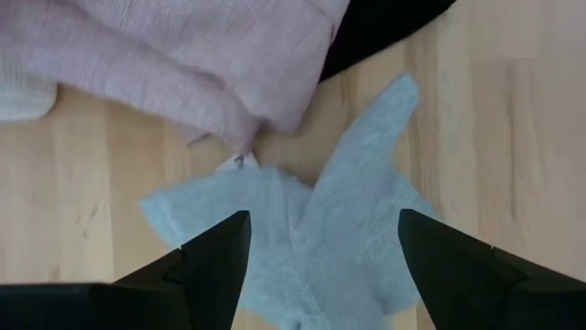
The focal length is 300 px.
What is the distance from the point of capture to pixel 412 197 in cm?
21.1

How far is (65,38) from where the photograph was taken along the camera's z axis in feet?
0.549

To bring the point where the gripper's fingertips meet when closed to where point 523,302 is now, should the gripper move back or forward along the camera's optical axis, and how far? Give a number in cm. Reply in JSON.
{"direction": "back", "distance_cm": 5.5}

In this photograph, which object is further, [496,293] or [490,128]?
[490,128]

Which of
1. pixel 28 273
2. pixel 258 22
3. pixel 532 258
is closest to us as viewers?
pixel 258 22

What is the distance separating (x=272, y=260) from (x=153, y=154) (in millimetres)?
124

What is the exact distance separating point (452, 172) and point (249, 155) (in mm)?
147

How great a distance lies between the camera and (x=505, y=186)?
20.7 cm

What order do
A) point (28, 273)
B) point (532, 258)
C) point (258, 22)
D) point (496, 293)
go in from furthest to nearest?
point (28, 273) > point (532, 258) > point (258, 22) > point (496, 293)

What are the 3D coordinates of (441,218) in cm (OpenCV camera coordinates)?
(10.5, 3.6, 21.1)

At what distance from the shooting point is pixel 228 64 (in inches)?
6.44

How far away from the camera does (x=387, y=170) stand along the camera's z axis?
21.1cm

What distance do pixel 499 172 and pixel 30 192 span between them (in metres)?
0.364

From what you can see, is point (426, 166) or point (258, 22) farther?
point (426, 166)

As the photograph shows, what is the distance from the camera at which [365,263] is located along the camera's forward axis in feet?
0.698

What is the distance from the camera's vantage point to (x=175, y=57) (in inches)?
6.66

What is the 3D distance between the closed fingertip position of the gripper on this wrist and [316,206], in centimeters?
9.7

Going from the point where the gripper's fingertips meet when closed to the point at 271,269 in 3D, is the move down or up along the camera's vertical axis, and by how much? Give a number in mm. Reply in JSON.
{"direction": "down", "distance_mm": 55}

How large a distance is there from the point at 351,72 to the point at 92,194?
22.4 cm

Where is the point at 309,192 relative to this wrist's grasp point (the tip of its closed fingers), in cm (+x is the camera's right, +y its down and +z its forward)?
(0.0, -0.2, 10.4)

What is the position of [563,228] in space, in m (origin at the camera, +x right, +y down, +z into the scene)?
(0.186, 0.042, 0.203)

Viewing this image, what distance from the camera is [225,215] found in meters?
0.219

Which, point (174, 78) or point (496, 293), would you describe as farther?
point (174, 78)

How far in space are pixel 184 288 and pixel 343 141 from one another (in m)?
0.160

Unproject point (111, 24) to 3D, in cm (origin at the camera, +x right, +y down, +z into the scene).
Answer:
(-10.1, -7.8, 16.0)

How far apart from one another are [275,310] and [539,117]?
23.3 cm

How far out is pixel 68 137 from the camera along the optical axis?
0.784ft
